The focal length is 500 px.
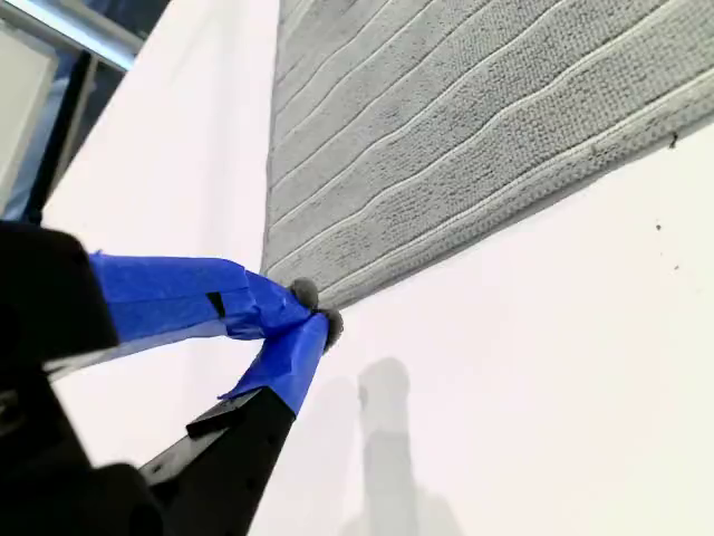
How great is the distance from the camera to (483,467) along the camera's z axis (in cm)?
10.4

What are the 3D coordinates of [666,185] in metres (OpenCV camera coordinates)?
(0.057, -0.015, 0.094)

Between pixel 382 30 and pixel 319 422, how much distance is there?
13.6 cm

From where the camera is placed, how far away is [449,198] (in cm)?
13.2

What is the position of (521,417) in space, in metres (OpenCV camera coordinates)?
(0.032, 0.030, 0.101)

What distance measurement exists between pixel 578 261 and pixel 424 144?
2.42 inches

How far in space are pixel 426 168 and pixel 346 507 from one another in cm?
9.2

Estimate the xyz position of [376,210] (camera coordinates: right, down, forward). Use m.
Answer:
(0.005, -0.017, 0.151)

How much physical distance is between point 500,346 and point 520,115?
5.7cm

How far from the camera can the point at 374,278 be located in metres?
0.142

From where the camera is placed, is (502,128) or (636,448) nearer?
(636,448)

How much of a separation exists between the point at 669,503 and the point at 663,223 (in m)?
0.047

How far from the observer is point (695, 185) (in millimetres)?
90

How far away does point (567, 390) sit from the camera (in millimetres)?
96

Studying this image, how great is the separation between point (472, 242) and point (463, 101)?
44 millimetres

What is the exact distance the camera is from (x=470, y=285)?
0.119 meters

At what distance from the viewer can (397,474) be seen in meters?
0.119

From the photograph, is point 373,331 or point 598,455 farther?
point 373,331

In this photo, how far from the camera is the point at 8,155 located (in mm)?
687

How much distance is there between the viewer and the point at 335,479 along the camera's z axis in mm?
132
